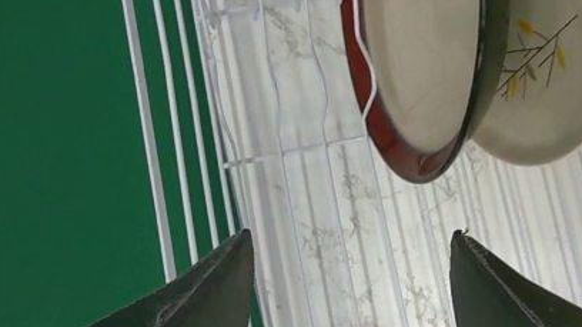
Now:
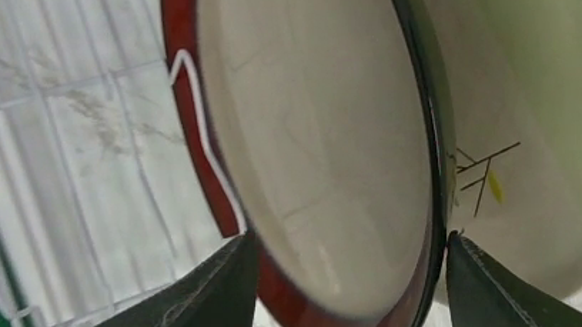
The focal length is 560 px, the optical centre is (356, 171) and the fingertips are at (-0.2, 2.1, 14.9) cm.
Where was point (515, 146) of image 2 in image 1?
[574, 19]
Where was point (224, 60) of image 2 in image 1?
out of view
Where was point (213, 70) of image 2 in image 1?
out of view
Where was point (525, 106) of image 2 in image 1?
out of view
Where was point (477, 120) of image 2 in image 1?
[550, 6]
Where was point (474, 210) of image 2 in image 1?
[546, 81]
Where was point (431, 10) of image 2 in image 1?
out of view
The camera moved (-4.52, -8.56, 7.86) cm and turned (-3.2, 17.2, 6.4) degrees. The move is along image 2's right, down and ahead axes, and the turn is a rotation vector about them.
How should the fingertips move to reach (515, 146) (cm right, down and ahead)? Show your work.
Same point in image 1: (574, 19)
Lens distortion: small
With the camera's turn undone = (574, 19) rotated by (3.2, -17.2, -6.4) degrees = (379, -18)
Disparity in y = -18 − 146 = -164 px
Pixels from centre = -18 − 171 = -189 px
Depth = (focal length × move down − pixels from centre × move ahead) ÷ disparity = (560 × (-8.56) − (-189) × 7.86) ÷ (-164) = (-4793.6 − (-1485.54)) ÷ (-164) = -3308.06 ÷ (-164) = 20.2 cm
Right of the camera = (x − centre x) × depth ÷ focal length = (515 − 356) × 20.2 ÷ 560 = 5.7 cm
Down from the camera = (y − centre y) × depth ÷ focal length = (146 − 171) × 20.2 ÷ 560 = -0.9 cm
From the fingertips = (right, down, depth) − fingertips = (5.7, -0.9, 20.2) − (-0.2, 2.1, 14.9) = (5.9, -3.0, 5.3) cm
Between the fingers? no
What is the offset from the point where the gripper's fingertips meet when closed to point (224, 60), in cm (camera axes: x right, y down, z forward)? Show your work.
Same point in image 1: out of view, so can't triangulate
Estimated depth ≈ 25.6 cm
Right of the camera = (x − centre x) × depth ÷ focal length = (224 − 356) × 25.6 ÷ 560 = -6.0 cm
Down from the camera = (y − centre y) × depth ÷ focal length = (60 − 171) × 25.6 ÷ 560 = -5.1 cm
From the fingertips = (right, down, depth) − fingertips = (-6.0, -5.1, 25.6) − (-0.2, 2.1, 14.9) = (-5.8, -7.2, 10.7) cm
Between the fingers? no
